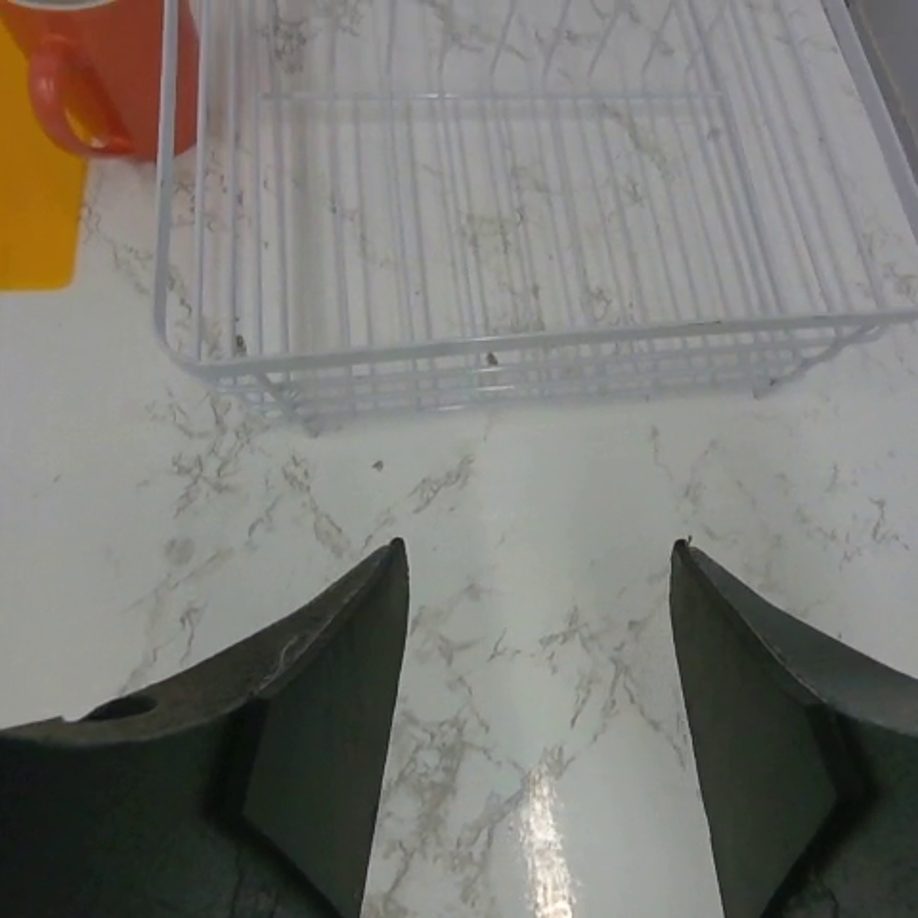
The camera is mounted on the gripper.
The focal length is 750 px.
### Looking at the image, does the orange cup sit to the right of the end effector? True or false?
false

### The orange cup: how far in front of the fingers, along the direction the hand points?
In the pointing direction, the distance still to close between the jaws and the orange cup is 0.271 meters.

